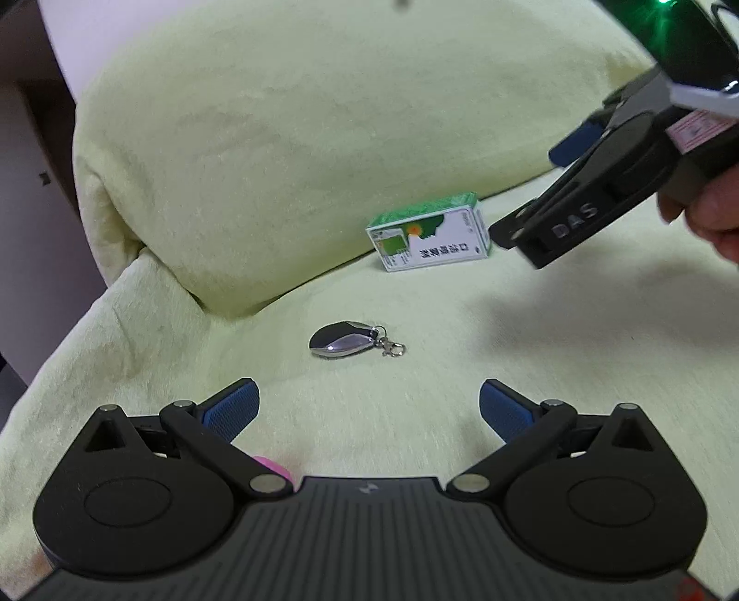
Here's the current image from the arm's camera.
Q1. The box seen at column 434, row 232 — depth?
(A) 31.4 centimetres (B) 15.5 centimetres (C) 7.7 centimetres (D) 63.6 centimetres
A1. A

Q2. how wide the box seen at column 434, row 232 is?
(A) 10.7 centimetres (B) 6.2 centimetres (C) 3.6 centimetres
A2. B

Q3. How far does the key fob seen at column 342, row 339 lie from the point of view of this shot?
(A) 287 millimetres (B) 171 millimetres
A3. A

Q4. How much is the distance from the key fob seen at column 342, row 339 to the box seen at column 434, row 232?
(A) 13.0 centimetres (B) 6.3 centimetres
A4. A

